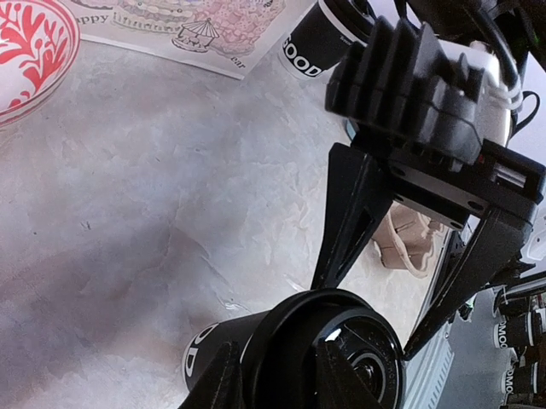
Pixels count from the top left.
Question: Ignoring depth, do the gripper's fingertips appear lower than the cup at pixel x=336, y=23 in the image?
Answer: Yes.

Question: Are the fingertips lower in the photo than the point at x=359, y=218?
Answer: Yes.

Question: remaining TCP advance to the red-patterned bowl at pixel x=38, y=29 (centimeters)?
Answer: Looks like 12.2 cm.

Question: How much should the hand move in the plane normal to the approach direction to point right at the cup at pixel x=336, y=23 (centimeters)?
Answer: Shift 6.8 cm to the right and 14.0 cm up.

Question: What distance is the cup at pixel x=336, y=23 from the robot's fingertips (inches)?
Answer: That's about 12.5 in.

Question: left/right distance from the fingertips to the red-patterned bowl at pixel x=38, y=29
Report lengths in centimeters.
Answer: Just about 16.9 cm to the left.

